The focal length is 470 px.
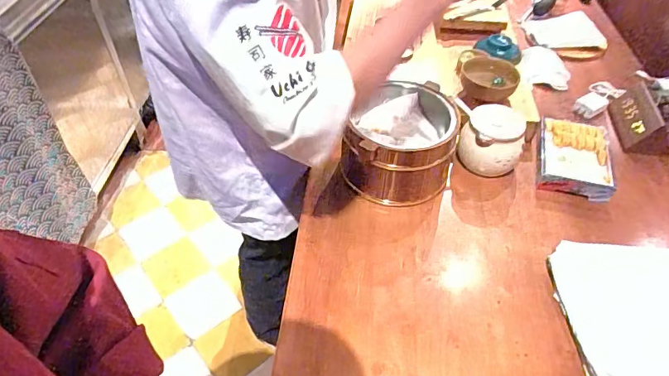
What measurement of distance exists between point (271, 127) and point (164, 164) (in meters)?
1.744

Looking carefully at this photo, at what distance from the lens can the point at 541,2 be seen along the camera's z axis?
1.276 m

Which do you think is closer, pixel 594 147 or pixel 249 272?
pixel 594 147

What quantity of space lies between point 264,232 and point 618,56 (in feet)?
3.119

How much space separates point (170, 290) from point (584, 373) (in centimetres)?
133.9

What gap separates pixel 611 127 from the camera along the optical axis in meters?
0.956

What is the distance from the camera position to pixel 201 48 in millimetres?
485

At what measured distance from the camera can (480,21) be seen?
1.111 m

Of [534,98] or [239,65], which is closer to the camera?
[239,65]

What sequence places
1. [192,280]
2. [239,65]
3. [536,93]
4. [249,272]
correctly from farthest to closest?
[192,280] > [249,272] > [536,93] > [239,65]

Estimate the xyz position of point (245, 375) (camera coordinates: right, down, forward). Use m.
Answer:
(-0.277, 0.584, 1.449)

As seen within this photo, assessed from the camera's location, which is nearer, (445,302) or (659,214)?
(445,302)

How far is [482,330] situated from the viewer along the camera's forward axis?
0.638 meters

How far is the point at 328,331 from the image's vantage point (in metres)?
0.635

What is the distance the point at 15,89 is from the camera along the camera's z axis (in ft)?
4.192

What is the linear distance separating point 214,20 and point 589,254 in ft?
2.013

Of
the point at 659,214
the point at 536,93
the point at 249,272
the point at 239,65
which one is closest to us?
the point at 239,65

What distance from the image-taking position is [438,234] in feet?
2.499

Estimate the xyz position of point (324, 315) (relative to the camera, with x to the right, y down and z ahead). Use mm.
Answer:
(-13, 179, 656)

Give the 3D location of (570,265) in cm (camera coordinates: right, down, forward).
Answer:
(35.2, 11.6, 69.7)

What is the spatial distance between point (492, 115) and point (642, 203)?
30.1 cm

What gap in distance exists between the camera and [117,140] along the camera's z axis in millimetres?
2098

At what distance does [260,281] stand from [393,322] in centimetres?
59.0
